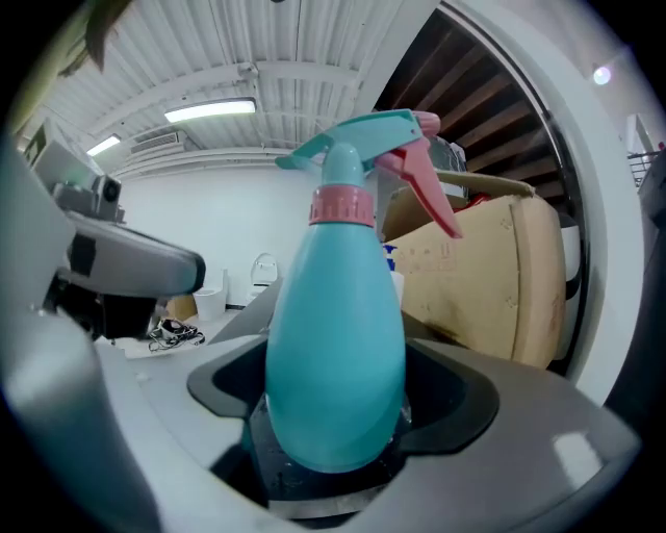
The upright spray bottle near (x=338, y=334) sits 0.06 meters from the camera.
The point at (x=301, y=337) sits 0.06 meters from the camera.
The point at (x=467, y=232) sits 0.24 meters from the camera.
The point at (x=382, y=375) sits 0.06 meters from the camera.
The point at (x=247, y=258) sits 2.33 meters from the camera.
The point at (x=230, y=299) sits 2.29 meters from the camera.
